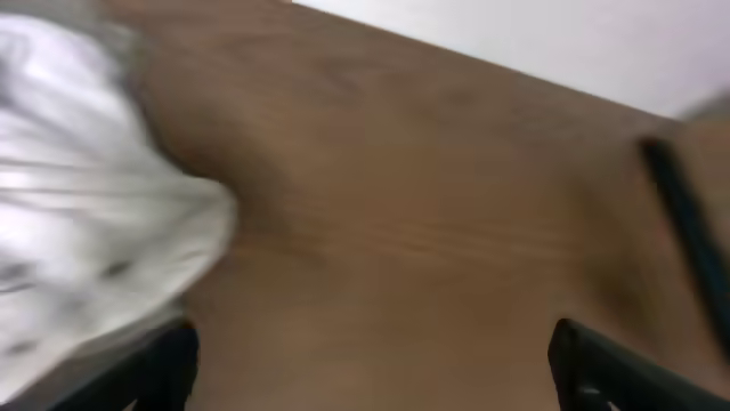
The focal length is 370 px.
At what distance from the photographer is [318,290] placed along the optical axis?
1.119ft

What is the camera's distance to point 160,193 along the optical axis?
225 mm

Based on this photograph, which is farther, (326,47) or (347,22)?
(347,22)

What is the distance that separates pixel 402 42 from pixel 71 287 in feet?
1.652

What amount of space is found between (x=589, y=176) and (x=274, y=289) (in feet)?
1.855

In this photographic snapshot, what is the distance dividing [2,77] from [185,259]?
0.145 meters

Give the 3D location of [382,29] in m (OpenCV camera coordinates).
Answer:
(0.022, -0.261, 0.545)

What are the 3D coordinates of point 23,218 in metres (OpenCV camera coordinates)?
(-0.167, 0.006, 0.178)

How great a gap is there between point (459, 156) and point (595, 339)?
441 mm

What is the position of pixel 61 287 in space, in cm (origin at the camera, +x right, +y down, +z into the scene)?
(-15.2, 4.0, 18.2)

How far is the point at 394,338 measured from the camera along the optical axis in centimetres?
35.4

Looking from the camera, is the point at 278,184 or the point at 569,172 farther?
the point at 569,172

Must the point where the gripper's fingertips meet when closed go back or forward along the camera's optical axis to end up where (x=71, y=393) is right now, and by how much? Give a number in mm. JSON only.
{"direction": "back", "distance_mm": 38}

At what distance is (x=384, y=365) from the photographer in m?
0.339

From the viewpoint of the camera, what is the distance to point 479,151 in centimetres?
52.6

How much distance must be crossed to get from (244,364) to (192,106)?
0.802 ft

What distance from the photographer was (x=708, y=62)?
715mm

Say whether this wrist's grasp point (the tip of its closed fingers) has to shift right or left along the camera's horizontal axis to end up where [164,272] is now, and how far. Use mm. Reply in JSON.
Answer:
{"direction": "left", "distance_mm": 122}

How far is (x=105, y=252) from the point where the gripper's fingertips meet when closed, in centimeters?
17.6

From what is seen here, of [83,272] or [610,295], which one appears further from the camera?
[610,295]

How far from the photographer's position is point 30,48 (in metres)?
0.230

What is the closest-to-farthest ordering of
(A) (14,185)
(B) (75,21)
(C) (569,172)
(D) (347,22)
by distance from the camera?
(A) (14,185), (B) (75,21), (D) (347,22), (C) (569,172)

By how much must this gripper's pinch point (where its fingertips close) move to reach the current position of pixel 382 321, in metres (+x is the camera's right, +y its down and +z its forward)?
(0.015, 0.077, 0.261)

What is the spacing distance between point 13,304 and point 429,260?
0.335 meters

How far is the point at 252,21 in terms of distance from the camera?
440mm

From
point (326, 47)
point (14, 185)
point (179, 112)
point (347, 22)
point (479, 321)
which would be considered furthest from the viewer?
point (347, 22)

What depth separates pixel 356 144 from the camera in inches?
17.03
